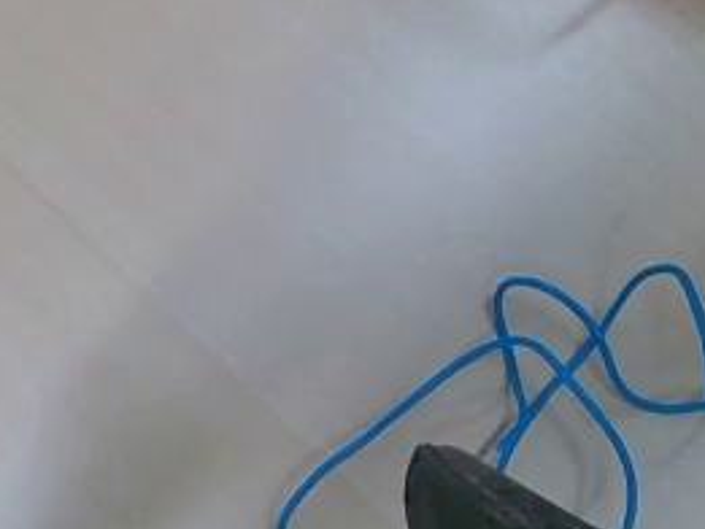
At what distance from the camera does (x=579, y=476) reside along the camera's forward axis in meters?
0.24

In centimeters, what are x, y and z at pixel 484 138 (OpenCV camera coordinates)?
(2.9, -2.8, 25.2)

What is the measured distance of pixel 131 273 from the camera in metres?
0.24

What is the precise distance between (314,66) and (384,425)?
8.4cm

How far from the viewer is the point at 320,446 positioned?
0.789 ft

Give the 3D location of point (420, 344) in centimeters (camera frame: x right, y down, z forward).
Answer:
(1.4, 1.8, 24.5)

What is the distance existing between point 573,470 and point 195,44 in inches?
5.11

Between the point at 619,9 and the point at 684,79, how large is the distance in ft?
0.07

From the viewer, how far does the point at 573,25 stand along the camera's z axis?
0.841ft

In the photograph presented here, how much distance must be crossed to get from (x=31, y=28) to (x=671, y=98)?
14.7 cm

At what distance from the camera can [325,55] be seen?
0.25 meters

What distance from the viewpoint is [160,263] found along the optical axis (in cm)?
24.3

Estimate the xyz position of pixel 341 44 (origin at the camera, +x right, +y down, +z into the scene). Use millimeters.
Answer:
(-3, -50, 252)

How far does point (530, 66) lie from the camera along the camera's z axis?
0.26 m

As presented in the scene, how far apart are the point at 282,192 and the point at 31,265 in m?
0.06

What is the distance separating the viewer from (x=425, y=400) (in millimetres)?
244

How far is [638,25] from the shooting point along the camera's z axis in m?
0.26

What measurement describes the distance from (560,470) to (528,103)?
83 millimetres
